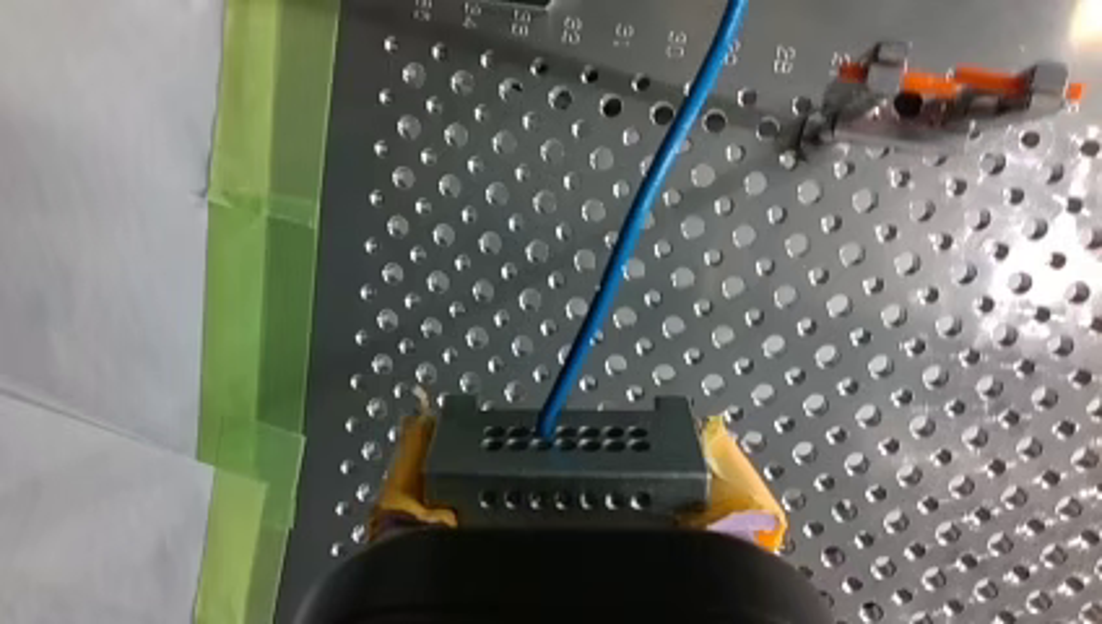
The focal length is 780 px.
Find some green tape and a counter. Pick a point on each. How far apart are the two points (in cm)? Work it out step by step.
Green tape: at (261, 261), depth: about 34.0 cm
Counter: at (910, 323), depth: about 29.9 cm
Difference across the image: about 26.4 cm
Depth difference = 34.0 - 29.9 = 4.1 cm
Distance = sqrt(difference across the image^2 + depth difference^2) = sqrt(26.4^2 + 4.1^2) = 26.7 cm
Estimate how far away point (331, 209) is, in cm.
33.0
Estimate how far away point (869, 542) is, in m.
0.320
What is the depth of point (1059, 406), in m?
0.296
